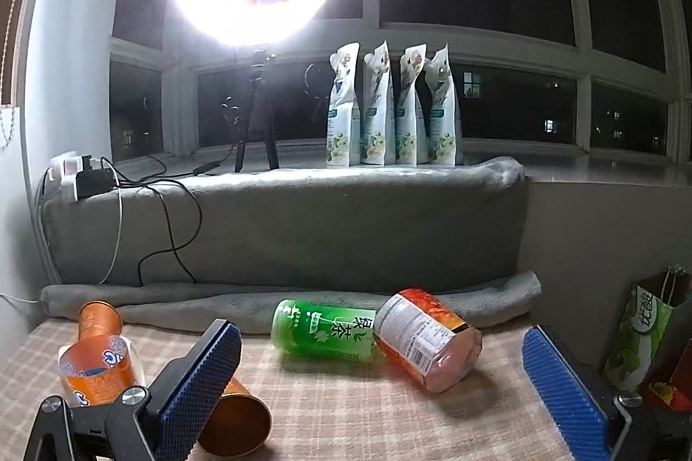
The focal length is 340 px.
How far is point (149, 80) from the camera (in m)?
0.891
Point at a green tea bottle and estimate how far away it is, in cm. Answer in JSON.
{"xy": [325, 334], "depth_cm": 36.0}
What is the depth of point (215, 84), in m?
1.080
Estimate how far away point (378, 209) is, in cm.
44.3
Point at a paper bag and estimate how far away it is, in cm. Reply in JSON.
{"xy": [637, 337], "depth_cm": 49.5}
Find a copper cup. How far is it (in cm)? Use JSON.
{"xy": [237, 423], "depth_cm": 26.1}
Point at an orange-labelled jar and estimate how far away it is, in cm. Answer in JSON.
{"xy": [424, 340], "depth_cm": 31.0}
